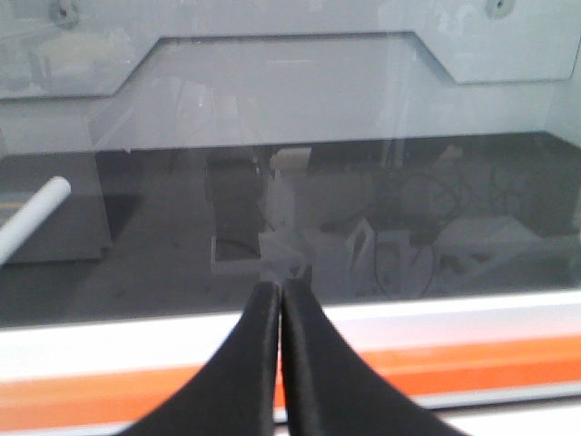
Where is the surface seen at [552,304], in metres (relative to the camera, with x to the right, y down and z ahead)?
(0.198, 0.077, 0.323)

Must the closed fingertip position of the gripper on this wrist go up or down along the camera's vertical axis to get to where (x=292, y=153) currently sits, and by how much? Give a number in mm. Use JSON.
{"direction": "up", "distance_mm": 127}

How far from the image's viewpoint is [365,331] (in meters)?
0.314

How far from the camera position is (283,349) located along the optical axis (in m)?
0.098

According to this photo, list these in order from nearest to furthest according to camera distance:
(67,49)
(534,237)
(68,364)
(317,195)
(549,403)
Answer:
(68,364) < (549,403) < (534,237) < (317,195) < (67,49)

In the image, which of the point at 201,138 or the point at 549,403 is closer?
the point at 549,403

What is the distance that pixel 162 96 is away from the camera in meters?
0.945

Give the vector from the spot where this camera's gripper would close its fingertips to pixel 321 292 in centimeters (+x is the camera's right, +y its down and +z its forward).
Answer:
(4.8, 7.9, 38.9)

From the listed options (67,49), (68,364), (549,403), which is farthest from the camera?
(67,49)

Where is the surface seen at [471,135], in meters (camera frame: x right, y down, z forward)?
(0.439, -0.143, 1.018)

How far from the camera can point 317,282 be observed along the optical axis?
20.75 inches

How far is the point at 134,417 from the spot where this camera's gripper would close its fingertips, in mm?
231

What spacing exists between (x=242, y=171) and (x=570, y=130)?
715mm

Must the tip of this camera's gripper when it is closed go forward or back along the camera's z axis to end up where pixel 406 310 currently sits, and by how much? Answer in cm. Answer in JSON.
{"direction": "forward", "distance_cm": 19.2}

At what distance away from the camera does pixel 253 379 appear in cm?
7.2

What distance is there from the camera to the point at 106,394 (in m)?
0.291

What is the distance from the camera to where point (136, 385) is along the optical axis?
0.298m

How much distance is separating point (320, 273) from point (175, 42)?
23.59 inches

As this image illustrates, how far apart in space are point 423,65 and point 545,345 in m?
0.757

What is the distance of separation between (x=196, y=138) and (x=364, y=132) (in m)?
0.381

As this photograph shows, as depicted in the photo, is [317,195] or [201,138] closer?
[317,195]

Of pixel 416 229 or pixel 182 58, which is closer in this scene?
pixel 416 229

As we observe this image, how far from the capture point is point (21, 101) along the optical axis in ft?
3.039

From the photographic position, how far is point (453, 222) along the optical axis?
0.654m

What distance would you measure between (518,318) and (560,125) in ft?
2.739

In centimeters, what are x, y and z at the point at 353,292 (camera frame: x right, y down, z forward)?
(8.4, 10.7, 50.6)

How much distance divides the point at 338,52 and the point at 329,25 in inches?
2.26
